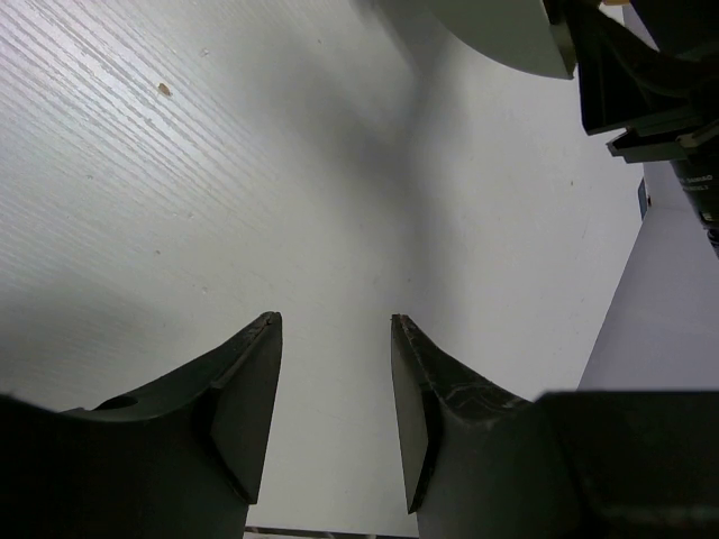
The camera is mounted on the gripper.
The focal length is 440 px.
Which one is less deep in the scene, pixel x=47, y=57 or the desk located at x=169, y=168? pixel x=47, y=57
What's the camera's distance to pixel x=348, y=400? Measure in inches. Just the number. 14.2
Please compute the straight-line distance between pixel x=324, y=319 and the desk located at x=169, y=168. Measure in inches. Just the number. 5.9
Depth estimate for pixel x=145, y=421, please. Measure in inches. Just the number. 2.2
